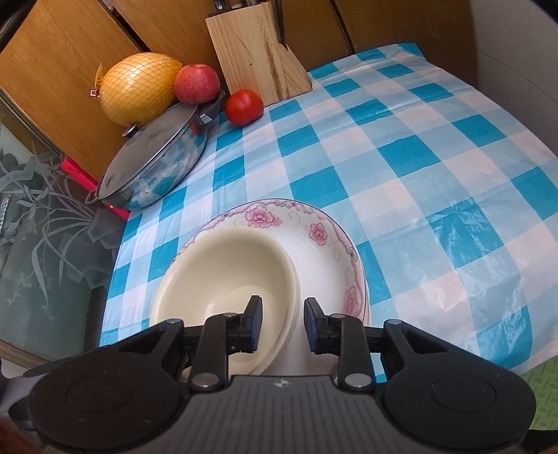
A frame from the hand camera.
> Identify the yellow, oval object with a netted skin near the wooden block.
It looks like a yellow melon.
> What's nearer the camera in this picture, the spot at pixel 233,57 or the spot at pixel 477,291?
spot at pixel 477,291
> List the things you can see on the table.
There is a cream bowl, a plate with a floral rim, a metal pot with a lid, a yellow melon, two round red fruits and a wooden knife block on a checkered tablecloth.
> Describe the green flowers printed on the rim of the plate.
The flowers on the plate's rim are pink, not green.
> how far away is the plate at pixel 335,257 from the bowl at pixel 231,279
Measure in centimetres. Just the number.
7.4
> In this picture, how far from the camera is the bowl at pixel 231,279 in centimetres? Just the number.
17.9
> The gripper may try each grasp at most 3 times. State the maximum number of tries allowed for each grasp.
3 tries
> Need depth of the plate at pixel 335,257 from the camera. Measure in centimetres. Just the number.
17.8
